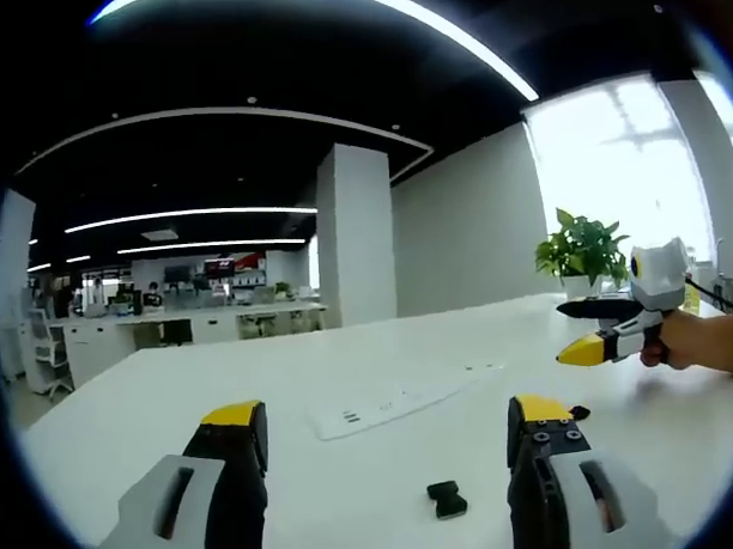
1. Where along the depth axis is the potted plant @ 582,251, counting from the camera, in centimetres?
around 56.8 cm
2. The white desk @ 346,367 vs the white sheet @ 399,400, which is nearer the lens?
the white sheet
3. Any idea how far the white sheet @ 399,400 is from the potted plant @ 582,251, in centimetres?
around 72.5 cm
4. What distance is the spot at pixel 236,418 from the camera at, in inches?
around 3.1 in
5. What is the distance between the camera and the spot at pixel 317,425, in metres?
around 0.227 m
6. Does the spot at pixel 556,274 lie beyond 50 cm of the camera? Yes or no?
yes
